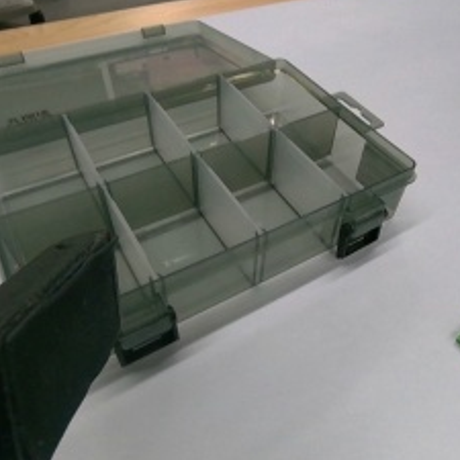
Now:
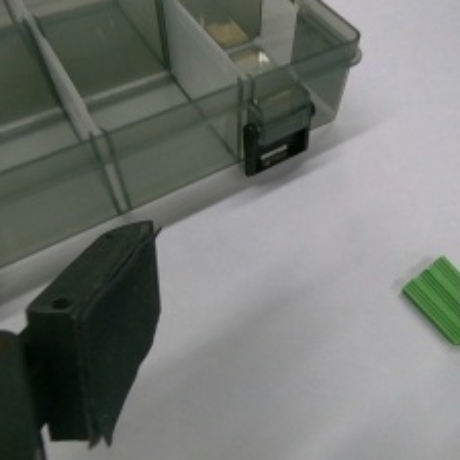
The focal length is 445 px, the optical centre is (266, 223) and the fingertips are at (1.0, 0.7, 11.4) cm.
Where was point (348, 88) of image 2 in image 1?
[404, 196]
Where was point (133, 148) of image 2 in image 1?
[277, 241]
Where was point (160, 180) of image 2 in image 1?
[282, 262]
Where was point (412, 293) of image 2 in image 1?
out of view
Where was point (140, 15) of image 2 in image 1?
[254, 146]
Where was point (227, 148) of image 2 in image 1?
[321, 239]
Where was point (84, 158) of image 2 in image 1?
[250, 249]
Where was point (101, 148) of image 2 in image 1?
[260, 242]
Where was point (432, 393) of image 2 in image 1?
out of view
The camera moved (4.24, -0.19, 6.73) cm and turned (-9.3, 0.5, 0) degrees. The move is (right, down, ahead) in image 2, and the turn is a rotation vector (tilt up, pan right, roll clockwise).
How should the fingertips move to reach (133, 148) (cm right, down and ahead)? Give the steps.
In image 1: (277, 241)
Lens distortion: small
With the camera's turn undone = (277, 241) rotated by (9.3, -0.5, 0) degrees = (273, 168)
Disparity in x = 273 - 133 = 140 px
Pixels from centre = 273 - 266 = 7 px
Depth = (focal length × move right - pixels from centre × move ahead) / disparity = (445 × 4.24 - 7 × 6.73) / 140 = (1886.8 - 47.11) / 140 = 1839.69 / 140 = 13.1 cm
Right of the camera = (x - centre x) × depth / focal length = (133 - 266) × 13.1 / 445 = -3.9 cm
Down from the camera = (y - centre y) × depth / focal length = (148 - 223) × 13.1 / 445 = -2.2 cm
Offset = (right, down, depth) - fingertips = (-3.9, -2.2, 13.1) - (1.0, 0.7, 11.4) = (-4.9, -2.9, 1.7) cm
Would closing now pinch that exact spot? no
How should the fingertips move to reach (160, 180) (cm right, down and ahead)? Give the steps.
In image 1: (282, 262)
Lens distortion: small
With the camera's turn undone = (282, 262) rotated by (9.3, -0.5, 0) degrees = (278, 190)
Disparity in x = 278 - 160 = 118 px
Pixels from centre = 278 - 266 = 12 px
Depth = (focal length × move right - pixels from centre × move ahead) / disparity = (445 × 4.24 - 12 × 6.73) / 118 = (1886.8 - 80.76) / 118 = 1806.04 / 118 = 15.3 cm
Right of the camera = (x - centre x) × depth / focal length = (160 - 266) × 15.3 / 445 = -3.6 cm
Down from the camera = (y - centre y) × depth / focal length = (180 - 223) × 15.3 / 445 = -1.5 cm
Offset = (right, down, depth) - fingertips = (-3.6, -1.5, 15.3) - (1.0, 0.7, 11.4) = (-4.6, -2.2, 3.9) cm
Would closing now pinch that exact spot? no
